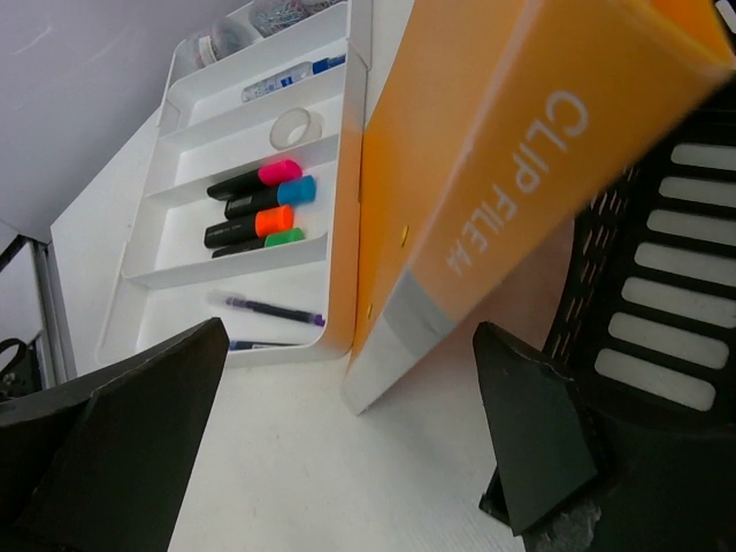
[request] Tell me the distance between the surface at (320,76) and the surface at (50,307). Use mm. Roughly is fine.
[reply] Estimated: 489 mm.
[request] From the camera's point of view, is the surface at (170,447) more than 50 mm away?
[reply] yes
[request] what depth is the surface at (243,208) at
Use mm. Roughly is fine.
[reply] The depth is 442 mm.
